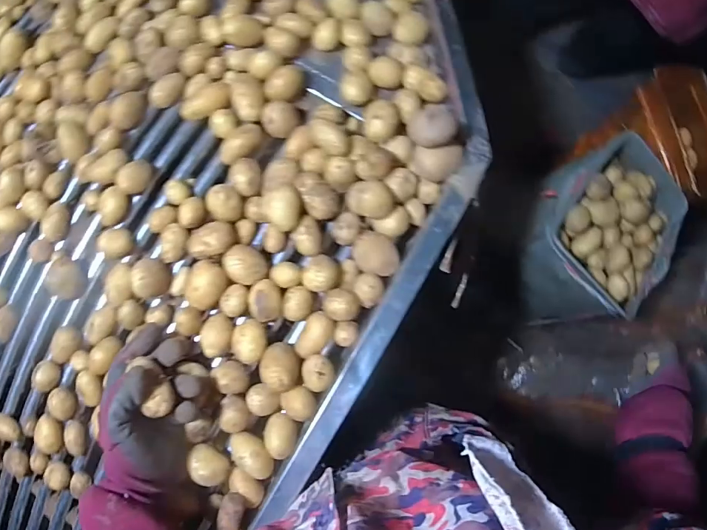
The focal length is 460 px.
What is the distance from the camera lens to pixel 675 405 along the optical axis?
0.428 m

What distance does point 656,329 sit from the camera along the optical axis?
34.13 inches

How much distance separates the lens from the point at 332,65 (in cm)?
54.1

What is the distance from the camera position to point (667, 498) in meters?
0.312

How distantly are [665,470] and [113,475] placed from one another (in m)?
0.509

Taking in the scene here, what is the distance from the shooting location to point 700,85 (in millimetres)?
748

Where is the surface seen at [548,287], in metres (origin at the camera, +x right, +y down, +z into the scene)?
(0.350, 0.040, 0.770)

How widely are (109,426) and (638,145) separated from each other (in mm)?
863

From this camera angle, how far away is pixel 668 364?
51.9 cm

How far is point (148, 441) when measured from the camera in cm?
36.7

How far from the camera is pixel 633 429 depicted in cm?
44.2

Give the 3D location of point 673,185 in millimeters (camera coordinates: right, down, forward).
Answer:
(571, -149, 665)

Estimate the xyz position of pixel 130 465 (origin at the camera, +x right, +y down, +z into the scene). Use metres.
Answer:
(-0.206, 0.177, 0.349)

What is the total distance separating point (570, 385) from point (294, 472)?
28.15 inches

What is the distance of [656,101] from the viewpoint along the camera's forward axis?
28.49 inches
